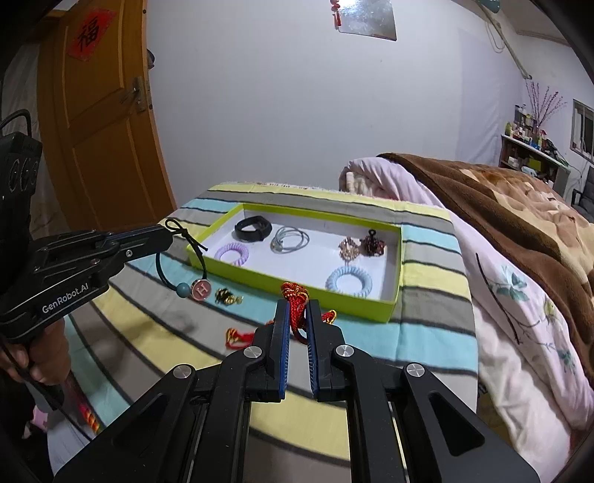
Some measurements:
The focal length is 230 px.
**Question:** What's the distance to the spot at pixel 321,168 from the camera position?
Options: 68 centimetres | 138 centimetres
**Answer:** 138 centimetres

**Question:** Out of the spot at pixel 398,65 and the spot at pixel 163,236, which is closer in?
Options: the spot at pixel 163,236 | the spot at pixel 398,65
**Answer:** the spot at pixel 163,236

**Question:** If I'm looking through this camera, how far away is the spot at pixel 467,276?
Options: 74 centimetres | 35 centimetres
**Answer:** 35 centimetres

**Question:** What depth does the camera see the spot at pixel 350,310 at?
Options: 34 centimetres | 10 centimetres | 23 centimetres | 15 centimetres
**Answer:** 23 centimetres

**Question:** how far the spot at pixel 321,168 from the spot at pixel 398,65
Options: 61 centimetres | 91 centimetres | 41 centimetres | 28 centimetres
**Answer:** 91 centimetres

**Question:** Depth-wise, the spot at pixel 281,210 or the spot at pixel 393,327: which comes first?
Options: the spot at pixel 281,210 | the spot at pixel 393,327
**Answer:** the spot at pixel 393,327

